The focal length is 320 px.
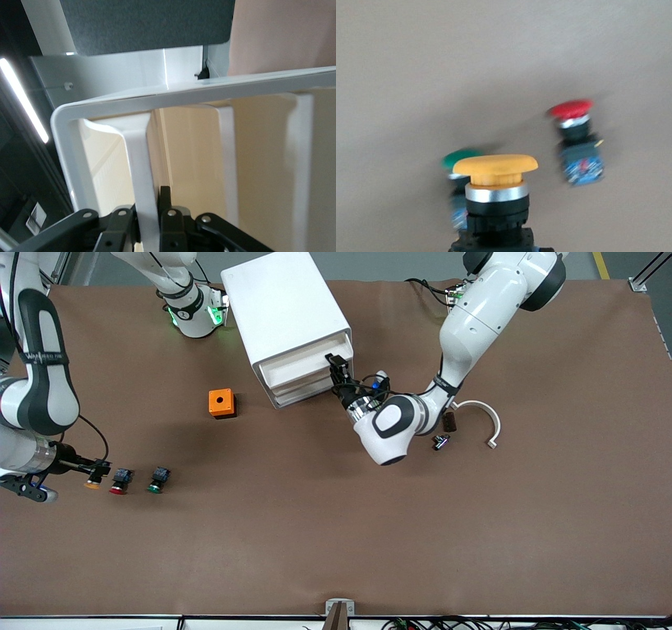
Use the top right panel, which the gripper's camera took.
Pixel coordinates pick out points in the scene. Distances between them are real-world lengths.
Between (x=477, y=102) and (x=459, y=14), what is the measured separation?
8.6 centimetres

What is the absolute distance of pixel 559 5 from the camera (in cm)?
30.7

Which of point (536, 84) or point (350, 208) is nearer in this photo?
point (536, 84)

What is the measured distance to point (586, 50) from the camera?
31.2 centimetres

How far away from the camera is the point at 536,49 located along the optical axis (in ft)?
1.035

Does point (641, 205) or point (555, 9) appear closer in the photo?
point (555, 9)

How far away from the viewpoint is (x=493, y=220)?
5.55 inches

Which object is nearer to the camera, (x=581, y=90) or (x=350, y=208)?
(x=581, y=90)

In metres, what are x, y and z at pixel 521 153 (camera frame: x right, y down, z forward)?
(0.018, 0.029, 0.334)

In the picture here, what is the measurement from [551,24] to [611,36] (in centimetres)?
6.0

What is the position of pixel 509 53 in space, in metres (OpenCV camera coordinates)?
(0.006, -0.071, 0.318)

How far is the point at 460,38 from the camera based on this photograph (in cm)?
32.0

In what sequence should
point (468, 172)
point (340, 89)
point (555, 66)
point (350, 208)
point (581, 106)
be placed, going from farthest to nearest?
point (350, 208) > point (340, 89) > point (555, 66) > point (581, 106) > point (468, 172)

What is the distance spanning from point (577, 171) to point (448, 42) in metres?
0.179

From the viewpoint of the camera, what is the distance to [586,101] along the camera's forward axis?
1.047 ft

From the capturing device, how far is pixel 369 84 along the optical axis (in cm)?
33.4

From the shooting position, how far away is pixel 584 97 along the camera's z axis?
0.319 meters

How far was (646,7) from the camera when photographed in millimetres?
301

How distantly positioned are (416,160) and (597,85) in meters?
0.204

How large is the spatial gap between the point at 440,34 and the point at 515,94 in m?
0.093

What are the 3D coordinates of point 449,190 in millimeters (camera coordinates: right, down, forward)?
(-59, 70, 346)

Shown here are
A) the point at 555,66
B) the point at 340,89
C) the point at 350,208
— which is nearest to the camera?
the point at 555,66
